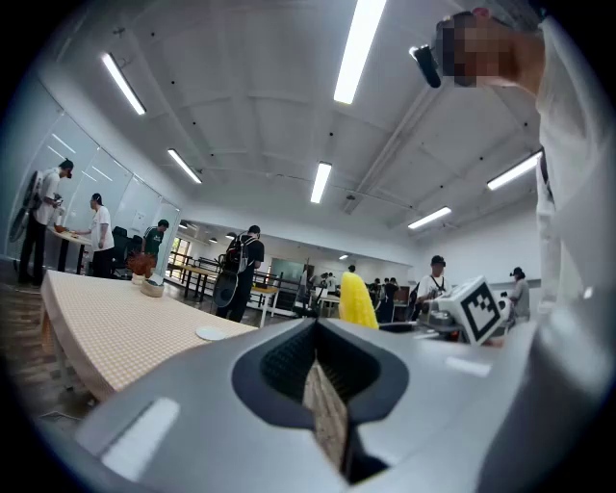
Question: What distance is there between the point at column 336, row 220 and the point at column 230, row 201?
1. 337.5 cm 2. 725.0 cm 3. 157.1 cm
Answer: 1

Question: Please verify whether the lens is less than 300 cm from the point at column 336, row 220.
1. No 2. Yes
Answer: 1

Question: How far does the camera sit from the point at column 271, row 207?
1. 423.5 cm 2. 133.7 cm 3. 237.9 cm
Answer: 1

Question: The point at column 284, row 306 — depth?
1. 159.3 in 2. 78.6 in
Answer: 1

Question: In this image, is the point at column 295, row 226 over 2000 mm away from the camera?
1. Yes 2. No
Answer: 1

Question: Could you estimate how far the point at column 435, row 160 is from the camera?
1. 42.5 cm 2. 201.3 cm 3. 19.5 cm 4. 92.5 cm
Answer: 2

